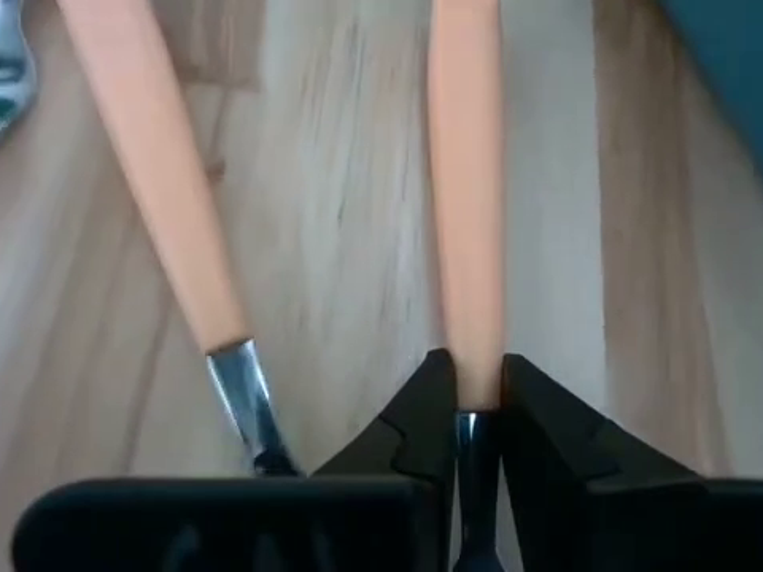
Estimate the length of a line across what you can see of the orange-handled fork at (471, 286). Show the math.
Actual size ≈ 1.4 cm
Edge pixels: (441, 286), (503, 286)
Size in the image = 503 - 441 = 62 px
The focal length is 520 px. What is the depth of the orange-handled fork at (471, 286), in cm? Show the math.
Distance = focal length * actual size / size in the image = 520 * 1.4 / 62 = 11.7 cm
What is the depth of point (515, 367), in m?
0.096
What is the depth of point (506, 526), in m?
0.096
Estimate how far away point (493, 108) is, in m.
0.121
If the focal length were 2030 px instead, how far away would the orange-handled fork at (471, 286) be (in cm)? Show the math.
Distance = focal length * actual size / size in the image = 2030 * 1.4 / 62 = 45.8 cm
